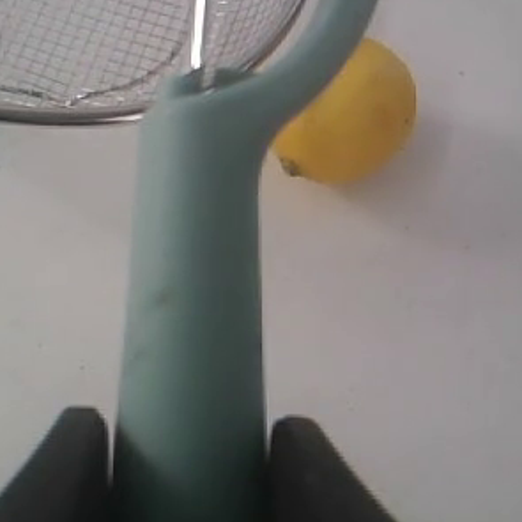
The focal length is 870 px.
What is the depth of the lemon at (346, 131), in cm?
34.3
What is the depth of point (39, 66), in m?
0.397
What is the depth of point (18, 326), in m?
0.355
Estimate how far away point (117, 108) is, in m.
0.328
